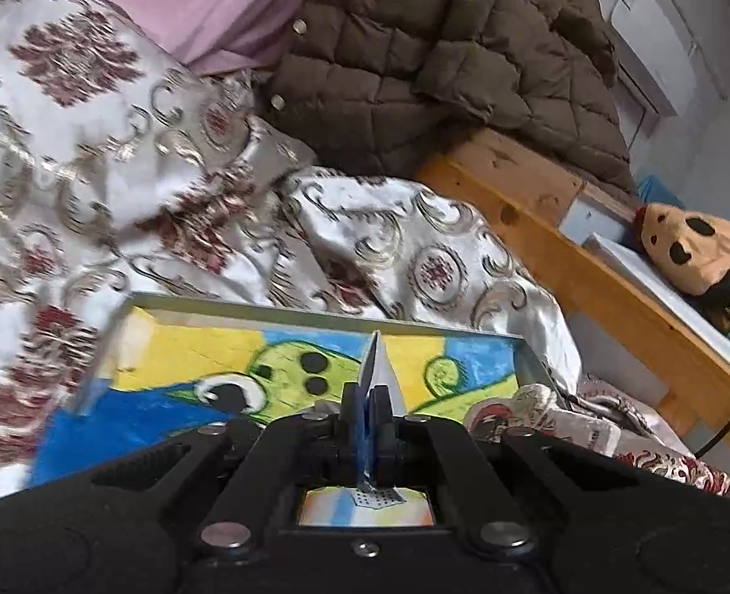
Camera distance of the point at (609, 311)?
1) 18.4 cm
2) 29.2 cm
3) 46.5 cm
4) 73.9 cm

3

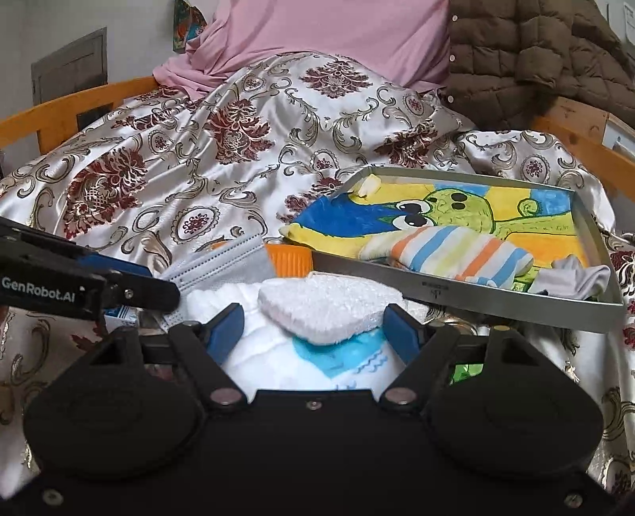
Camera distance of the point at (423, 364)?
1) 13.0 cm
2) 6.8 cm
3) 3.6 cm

2

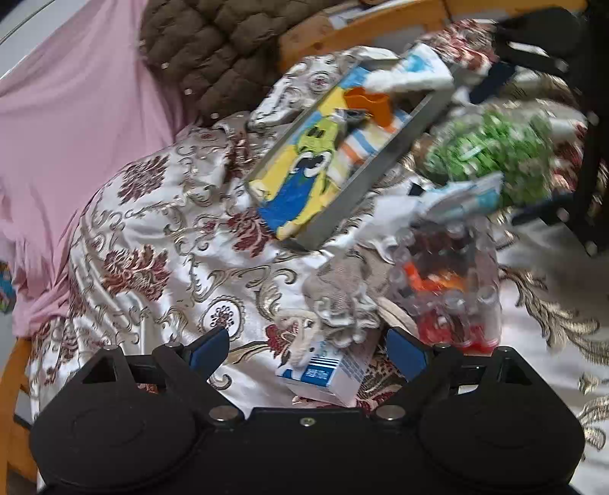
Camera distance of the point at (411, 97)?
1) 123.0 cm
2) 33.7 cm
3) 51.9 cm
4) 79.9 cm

2

